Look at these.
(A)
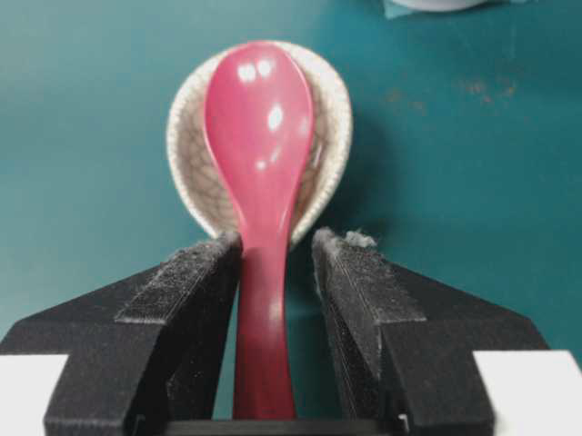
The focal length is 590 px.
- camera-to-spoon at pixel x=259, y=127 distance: 19.9 cm
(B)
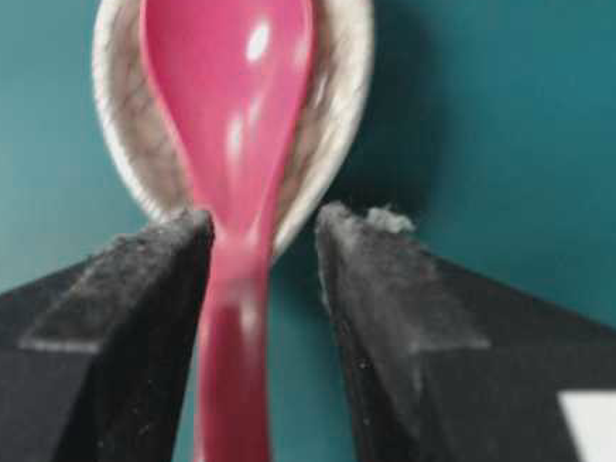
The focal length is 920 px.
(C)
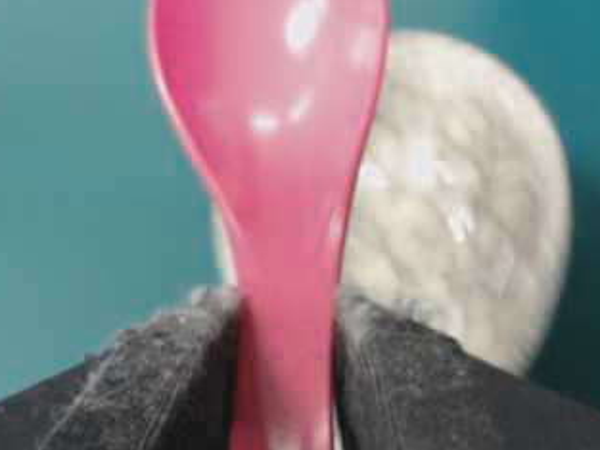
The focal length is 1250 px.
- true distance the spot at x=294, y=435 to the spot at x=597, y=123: 12.9 cm
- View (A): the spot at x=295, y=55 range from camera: 20.9 cm
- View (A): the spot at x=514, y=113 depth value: 22.1 cm
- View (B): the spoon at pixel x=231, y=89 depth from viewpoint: 19.8 cm
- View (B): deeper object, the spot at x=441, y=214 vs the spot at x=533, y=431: the spot at x=441, y=214
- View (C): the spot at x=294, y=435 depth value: 15.4 cm
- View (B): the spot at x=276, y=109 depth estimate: 19.3 cm
